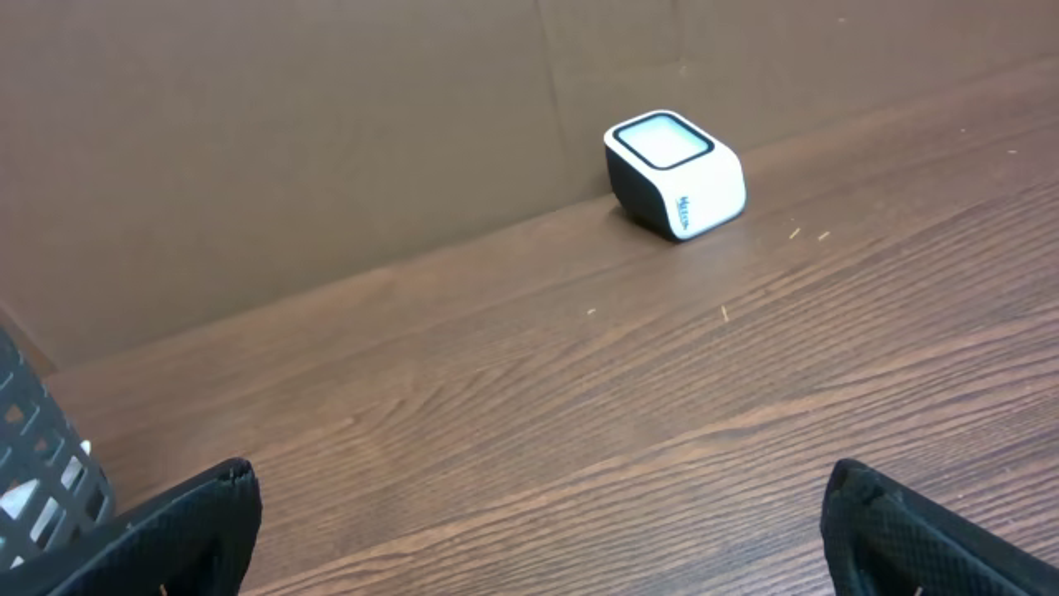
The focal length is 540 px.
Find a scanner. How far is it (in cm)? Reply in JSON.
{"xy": [674, 173], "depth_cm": 48.3}
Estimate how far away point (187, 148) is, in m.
0.543
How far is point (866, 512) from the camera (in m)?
0.075
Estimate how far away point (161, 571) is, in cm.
7.2
